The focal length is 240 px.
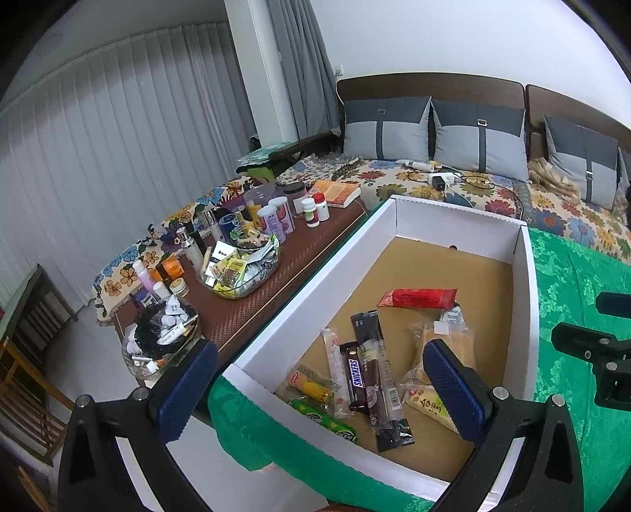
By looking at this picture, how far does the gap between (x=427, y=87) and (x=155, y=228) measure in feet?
5.535

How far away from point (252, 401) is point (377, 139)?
4.756 feet

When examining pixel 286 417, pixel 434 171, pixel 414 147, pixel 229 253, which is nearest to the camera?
pixel 286 417

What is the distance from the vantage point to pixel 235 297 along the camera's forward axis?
0.603m

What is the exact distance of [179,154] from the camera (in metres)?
2.162

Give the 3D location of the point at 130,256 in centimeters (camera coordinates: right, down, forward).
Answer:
(-81.3, -6.3, 81.8)

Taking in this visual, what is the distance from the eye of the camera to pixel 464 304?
14.59 inches

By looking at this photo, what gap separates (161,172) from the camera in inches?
81.89

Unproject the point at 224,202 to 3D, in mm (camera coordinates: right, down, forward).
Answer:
(-476, -349, 1139)

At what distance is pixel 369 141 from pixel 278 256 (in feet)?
3.497

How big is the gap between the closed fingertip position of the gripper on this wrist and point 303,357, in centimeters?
24.8

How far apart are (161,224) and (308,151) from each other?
1.026m

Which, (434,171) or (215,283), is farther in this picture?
(434,171)

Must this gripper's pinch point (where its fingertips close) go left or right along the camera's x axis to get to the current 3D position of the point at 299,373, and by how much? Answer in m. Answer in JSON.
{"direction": "left", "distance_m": 0.027}

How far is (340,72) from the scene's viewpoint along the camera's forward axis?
1.347 metres

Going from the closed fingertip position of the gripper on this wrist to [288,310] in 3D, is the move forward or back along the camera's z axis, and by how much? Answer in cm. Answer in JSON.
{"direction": "forward", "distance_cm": 18.6}

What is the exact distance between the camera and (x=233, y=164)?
8.945ft

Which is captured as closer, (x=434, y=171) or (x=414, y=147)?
(x=434, y=171)

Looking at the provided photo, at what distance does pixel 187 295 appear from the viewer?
67.8 centimetres

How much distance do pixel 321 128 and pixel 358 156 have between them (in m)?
0.448

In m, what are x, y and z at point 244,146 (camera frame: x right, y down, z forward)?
(-0.956, -1.597, 2.735)

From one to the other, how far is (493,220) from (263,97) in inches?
65.62

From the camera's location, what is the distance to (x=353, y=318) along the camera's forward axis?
397 millimetres

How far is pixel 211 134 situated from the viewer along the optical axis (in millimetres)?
2360

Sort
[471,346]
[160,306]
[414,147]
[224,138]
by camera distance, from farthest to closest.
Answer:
[224,138], [414,147], [160,306], [471,346]

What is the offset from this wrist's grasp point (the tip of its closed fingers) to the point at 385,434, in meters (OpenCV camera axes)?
(0.081, 0.163, 0.107)

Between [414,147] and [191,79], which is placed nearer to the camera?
[414,147]
